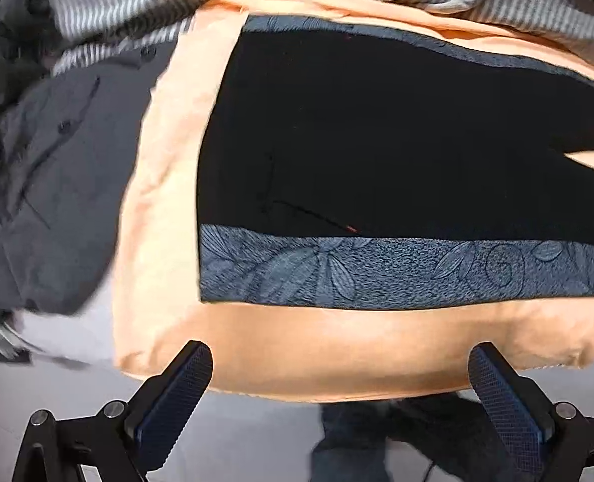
Estimate depth: pixel <168, 128>. Measure in cm. No need to be exact. Number only. Answer: 29
Where in the image do you see a peach sheet, and how far from the camera (in cm)? Answer: <336, 344>, 27 centimetres
Checking: how far is pixel <586, 184> from my camera right now? Measure in cm. No need to be exact. Number only. Answer: 25
